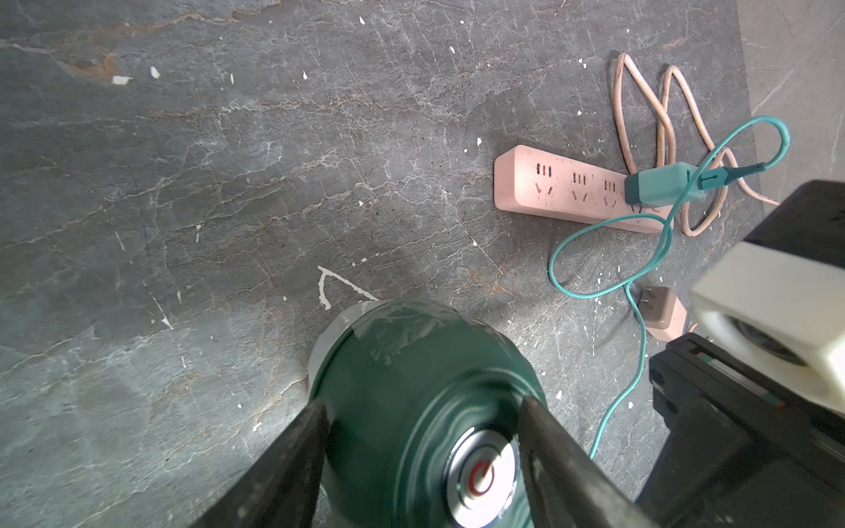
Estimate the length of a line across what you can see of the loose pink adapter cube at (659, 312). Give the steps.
Physical size ≈ 4.2 cm
Edges: (643, 319), (682, 305)
Apparent size = sqrt((682 - 643)^2 + (319 - 305)^2) = 41 px
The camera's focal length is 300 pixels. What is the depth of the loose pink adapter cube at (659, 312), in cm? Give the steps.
Distance from the camera = focal length * physical size / apparent size = 300 * 4.2 / 41 = 30.7 cm
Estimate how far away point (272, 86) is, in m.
0.173
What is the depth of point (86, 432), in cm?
13.1
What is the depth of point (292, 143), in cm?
17.6
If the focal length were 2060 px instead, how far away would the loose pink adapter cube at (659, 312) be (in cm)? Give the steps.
Distance from the camera = focal length * physical size / apparent size = 2060 * 4.2 / 41 = 211.0 cm
